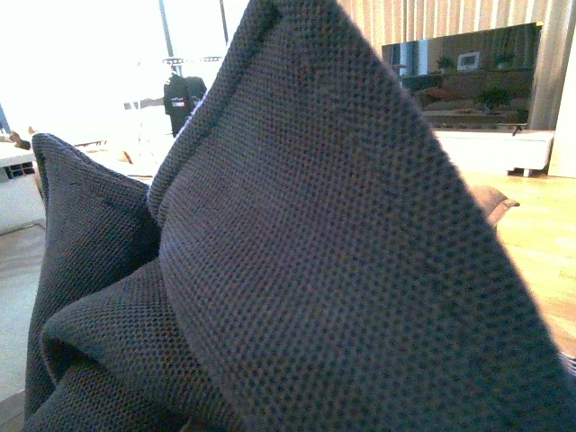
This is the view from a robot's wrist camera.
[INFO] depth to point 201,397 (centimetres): 6.1
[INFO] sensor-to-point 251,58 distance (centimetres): 6.2
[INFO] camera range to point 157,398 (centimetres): 6.3
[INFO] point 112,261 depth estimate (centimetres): 8.1
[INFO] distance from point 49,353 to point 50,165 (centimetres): 4.5
